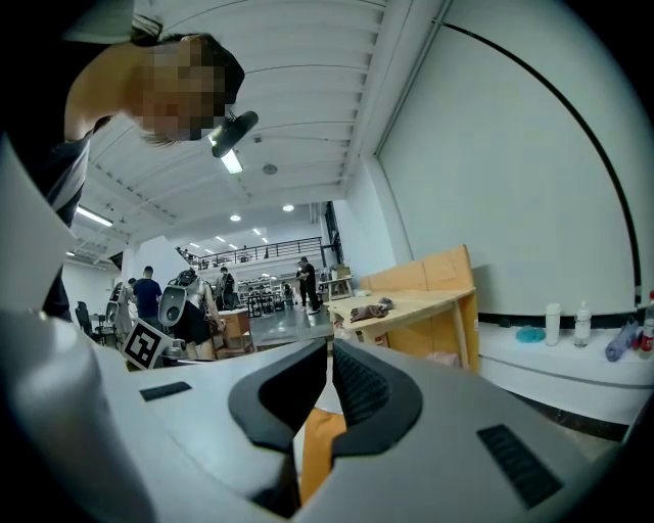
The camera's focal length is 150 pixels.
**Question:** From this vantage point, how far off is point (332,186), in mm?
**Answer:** 2953 mm.

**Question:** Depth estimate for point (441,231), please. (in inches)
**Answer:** 45.2 in.

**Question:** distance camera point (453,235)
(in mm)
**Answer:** 1034 mm.

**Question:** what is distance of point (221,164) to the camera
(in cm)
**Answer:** 181.5 cm.

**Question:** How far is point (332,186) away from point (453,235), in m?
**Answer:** 2.529 m.

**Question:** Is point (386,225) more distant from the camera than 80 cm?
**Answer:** Yes.

